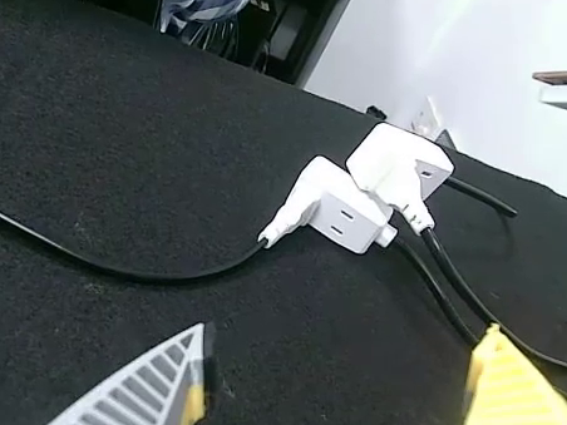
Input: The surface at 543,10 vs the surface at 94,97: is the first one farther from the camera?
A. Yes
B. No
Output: A
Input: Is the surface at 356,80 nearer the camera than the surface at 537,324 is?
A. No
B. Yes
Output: A
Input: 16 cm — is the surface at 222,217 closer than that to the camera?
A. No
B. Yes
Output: A
